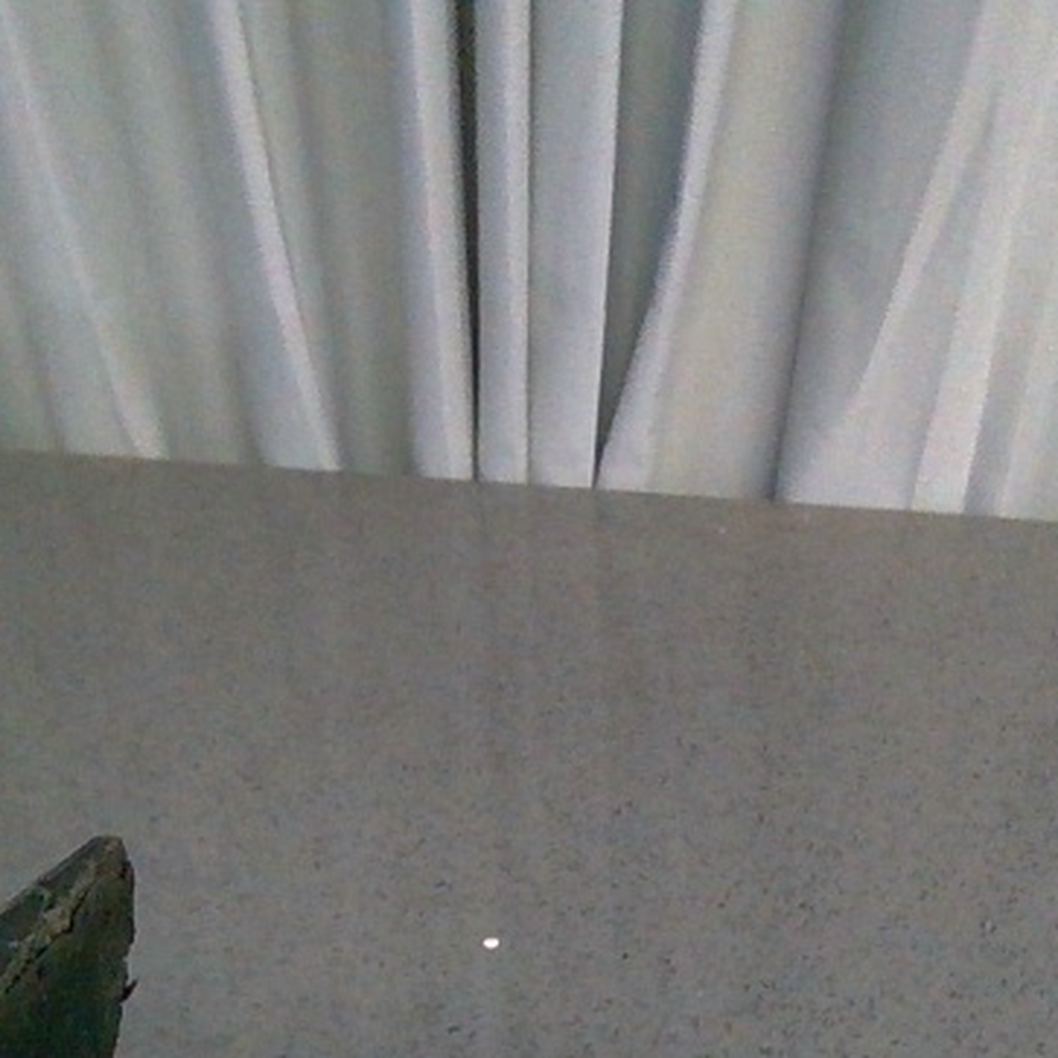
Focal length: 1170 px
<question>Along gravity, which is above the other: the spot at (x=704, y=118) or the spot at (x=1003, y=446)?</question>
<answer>spot at (x=704, y=118)</answer>
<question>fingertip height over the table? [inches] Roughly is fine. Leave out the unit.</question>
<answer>9</answer>
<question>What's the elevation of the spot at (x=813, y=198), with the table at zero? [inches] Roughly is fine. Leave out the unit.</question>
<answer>7</answer>
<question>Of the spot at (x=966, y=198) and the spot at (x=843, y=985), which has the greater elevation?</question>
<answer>spot at (x=966, y=198)</answer>
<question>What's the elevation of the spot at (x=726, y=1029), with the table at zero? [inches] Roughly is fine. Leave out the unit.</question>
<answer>0</answer>
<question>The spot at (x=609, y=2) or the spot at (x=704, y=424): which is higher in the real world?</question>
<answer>spot at (x=609, y=2)</answer>
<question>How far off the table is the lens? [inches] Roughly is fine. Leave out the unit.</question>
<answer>12</answer>
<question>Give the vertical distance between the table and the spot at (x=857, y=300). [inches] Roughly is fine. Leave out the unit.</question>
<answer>5</answer>
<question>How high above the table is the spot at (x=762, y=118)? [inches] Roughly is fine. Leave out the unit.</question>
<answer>8</answer>
